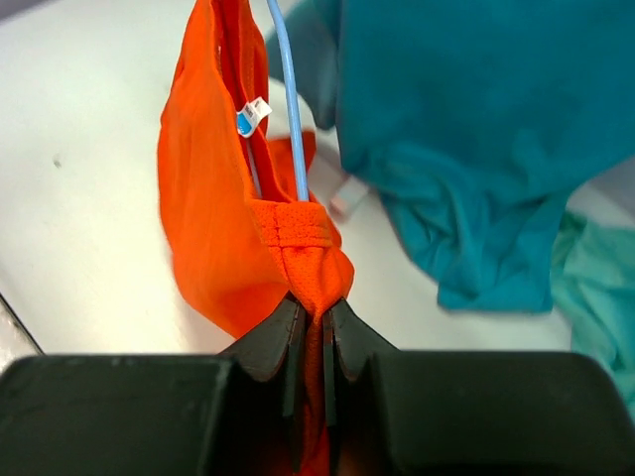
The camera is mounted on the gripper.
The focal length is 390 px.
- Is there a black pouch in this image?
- No.
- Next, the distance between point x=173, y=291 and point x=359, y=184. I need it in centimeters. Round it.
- 27 cm.
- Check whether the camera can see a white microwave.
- No.
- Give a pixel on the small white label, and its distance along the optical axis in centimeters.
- x=254, y=118, 17 cm
